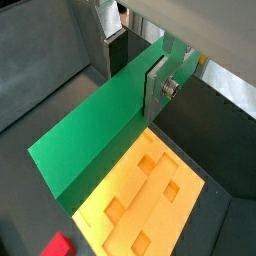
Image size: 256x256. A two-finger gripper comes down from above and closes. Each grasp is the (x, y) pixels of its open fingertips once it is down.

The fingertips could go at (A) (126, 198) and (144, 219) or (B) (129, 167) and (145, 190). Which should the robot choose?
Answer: B

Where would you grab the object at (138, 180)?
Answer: [[128, 168], [144, 191]]

